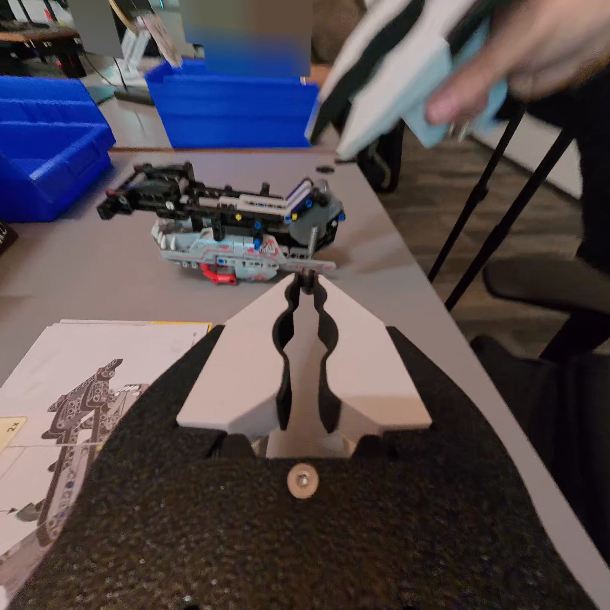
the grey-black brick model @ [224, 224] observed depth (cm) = 21.2
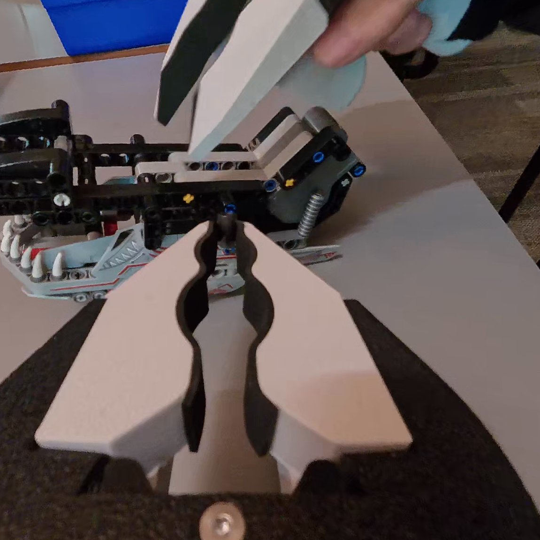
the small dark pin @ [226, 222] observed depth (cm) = 14.3
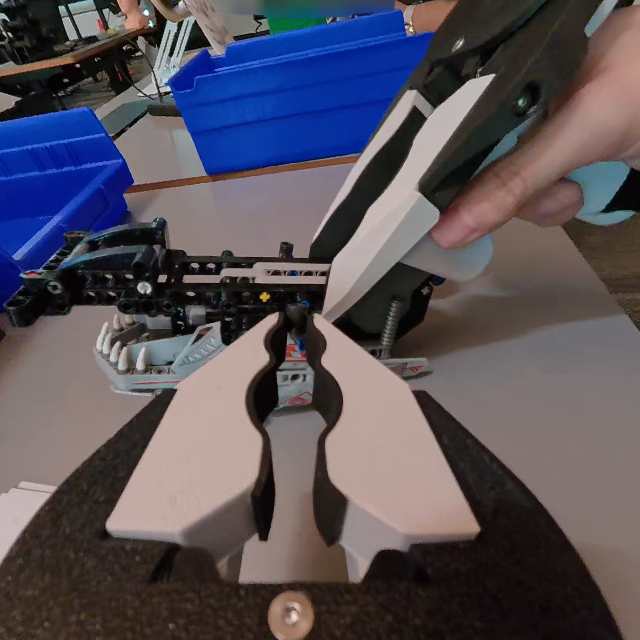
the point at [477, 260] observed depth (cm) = 17.2
